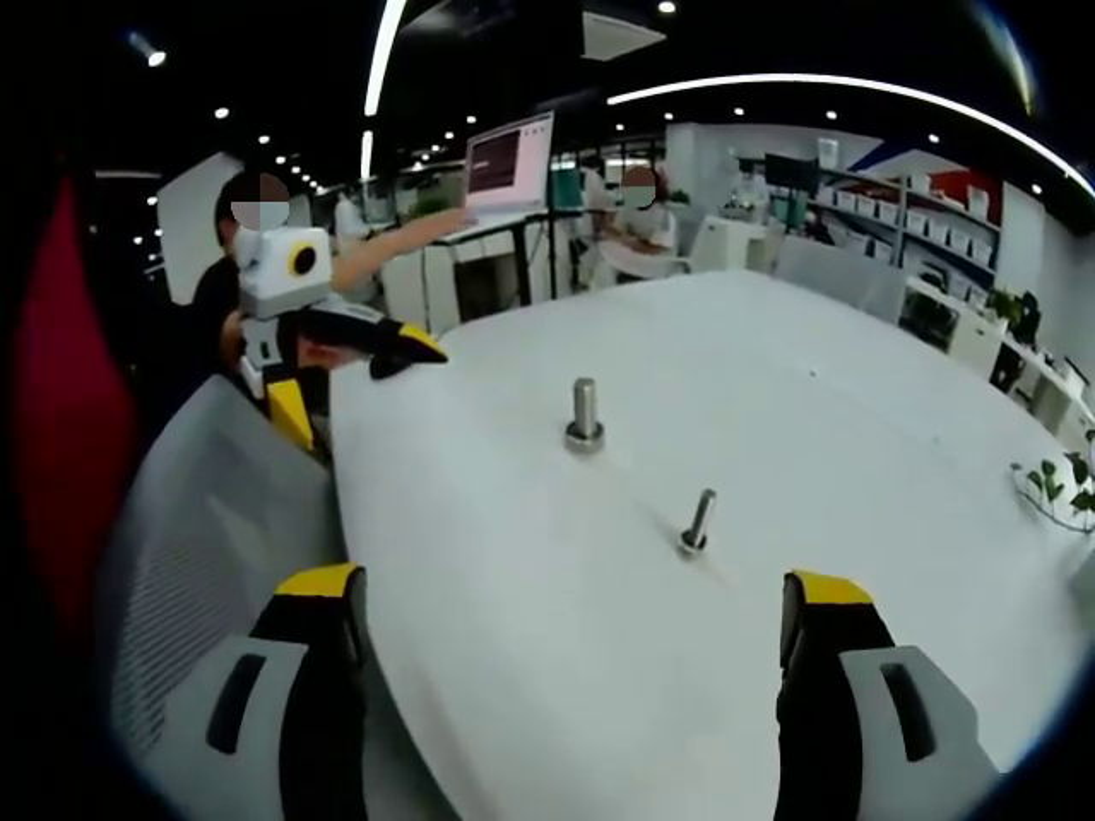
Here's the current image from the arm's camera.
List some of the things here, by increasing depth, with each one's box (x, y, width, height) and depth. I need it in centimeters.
silver metal bolt: [679, 489, 38, 67], 22.8 cm
silver metal bolt: [565, 378, 39, 77], 32.6 cm
laptop: [464, 113, 90, 118], 73.8 cm
black computer monitor: [765, 154, 55, 43], 223.9 cm
white chair: [669, 202, 36, 48], 283.7 cm

